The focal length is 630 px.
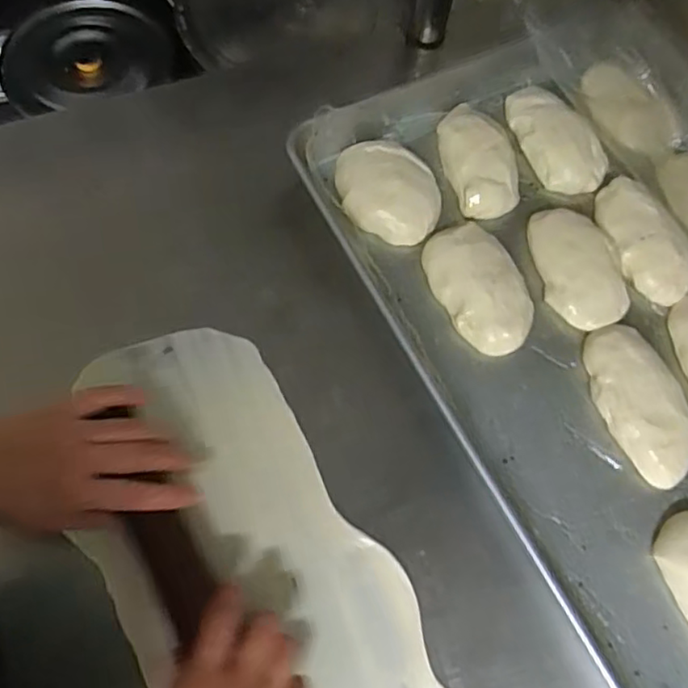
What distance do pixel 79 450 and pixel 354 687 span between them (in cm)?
24.7

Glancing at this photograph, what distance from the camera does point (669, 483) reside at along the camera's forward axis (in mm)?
497

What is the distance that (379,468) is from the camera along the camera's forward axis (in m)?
0.50

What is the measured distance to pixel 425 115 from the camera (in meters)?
0.60

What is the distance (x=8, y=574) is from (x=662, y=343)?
1.934 feet

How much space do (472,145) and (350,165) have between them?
11.2cm

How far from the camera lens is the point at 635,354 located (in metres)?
0.51

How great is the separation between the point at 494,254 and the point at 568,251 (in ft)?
0.21

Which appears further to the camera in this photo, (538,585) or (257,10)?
(257,10)

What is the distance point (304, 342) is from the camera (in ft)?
1.77

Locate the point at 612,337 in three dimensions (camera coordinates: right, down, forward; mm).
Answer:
(223, -5, 525)

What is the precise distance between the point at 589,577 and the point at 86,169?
583 millimetres

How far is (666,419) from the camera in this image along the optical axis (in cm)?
49.1

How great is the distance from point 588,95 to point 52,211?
53.5 centimetres

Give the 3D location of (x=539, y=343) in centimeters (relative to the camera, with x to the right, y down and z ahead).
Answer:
(16.8, 0.0, 54.3)

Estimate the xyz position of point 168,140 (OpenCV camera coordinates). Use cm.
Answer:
(-17.6, -20.3, 63.2)

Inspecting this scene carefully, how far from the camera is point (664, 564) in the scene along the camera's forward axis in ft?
1.55

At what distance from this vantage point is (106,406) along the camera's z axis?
0.43m

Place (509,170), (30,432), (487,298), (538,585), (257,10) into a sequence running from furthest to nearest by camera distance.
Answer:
(257,10) → (509,170) → (487,298) → (538,585) → (30,432)

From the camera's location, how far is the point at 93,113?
62.0 centimetres

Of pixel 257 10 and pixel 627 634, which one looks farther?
pixel 257 10

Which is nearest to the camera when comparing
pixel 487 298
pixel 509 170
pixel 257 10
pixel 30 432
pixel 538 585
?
pixel 30 432

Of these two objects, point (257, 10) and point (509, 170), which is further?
point (257, 10)
